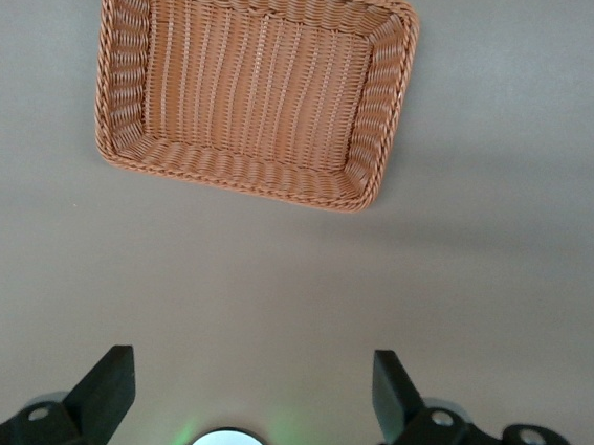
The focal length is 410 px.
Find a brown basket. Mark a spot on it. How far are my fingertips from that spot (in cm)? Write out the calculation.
Where the fingertips would meet: at (254, 371), depth ~ 16.4 cm
Brown basket: at (251, 78), depth ~ 51.0 cm
Forward = object depth - fingertip depth = 51.0 - 16.4 = 34.6 cm
Right of the fingertips ~ -2.5 cm
Down from the fingertips ~ -23.8 cm
Distance = sqrt(forward**2 + right**2 + down**2) = sqrt(34.6**2 + (-2.5)**2 + (-23.8)**2) = 42.1 cm
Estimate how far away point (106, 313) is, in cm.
61.6
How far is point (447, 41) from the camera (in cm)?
50.2
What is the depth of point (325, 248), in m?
0.584
